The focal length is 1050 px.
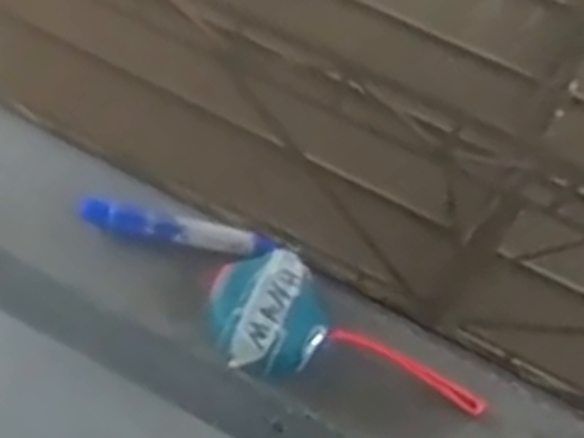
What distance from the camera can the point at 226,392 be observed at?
728mm

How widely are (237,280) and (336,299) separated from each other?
0.066 meters

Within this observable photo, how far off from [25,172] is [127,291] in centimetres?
11.5

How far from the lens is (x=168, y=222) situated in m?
0.724

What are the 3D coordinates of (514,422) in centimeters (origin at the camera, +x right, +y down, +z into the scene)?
(13.6, 13.0, 71.9)

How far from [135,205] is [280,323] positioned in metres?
0.133

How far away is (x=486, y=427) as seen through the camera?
71.0 cm

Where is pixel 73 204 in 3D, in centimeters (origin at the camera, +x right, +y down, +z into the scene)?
(-15.3, -1.1, 73.0)

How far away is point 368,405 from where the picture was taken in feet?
2.284

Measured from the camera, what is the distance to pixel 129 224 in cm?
72.1

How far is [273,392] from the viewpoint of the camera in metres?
0.706

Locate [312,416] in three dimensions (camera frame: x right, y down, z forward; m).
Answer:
(0.011, 0.129, 0.703)

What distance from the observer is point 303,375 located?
0.695 metres

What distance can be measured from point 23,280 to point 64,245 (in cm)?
4.2

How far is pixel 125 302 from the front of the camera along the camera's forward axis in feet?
2.361

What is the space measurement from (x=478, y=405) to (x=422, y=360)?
43mm

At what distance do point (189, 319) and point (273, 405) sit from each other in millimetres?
79

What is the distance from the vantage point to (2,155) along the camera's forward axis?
0.738 m
